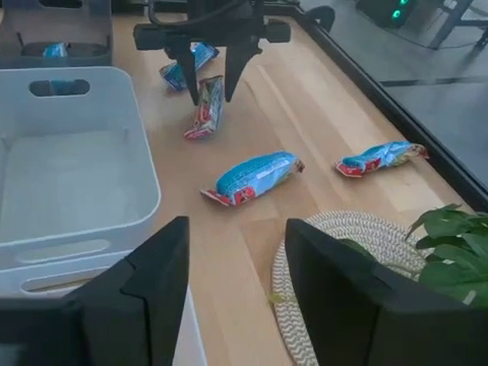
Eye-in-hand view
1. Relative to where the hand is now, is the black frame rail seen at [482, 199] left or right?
right
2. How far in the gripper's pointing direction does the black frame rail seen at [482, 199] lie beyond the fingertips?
around 26.1 cm
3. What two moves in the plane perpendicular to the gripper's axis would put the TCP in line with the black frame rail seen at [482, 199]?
right by 31.3 cm, down by 9.9 cm
